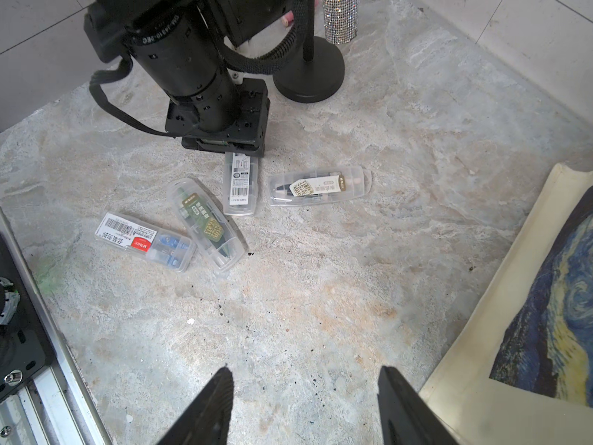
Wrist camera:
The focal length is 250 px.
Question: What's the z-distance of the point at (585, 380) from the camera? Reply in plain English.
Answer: About 14cm from the camera.

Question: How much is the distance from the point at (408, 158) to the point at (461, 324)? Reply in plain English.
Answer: Just about 22cm.

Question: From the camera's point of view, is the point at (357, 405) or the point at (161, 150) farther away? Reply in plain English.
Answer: The point at (161, 150) is farther.

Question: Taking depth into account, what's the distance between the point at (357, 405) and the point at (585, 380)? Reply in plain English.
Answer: It comes to 19cm.

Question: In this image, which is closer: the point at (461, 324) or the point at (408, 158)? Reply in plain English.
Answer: The point at (461, 324), I think.

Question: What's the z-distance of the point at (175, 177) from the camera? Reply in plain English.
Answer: Somewhere near 37cm.

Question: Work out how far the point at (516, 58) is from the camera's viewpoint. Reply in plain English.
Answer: About 39cm from the camera.

